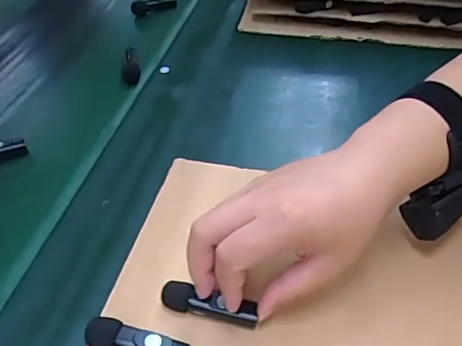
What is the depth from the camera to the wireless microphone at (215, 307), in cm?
32.3
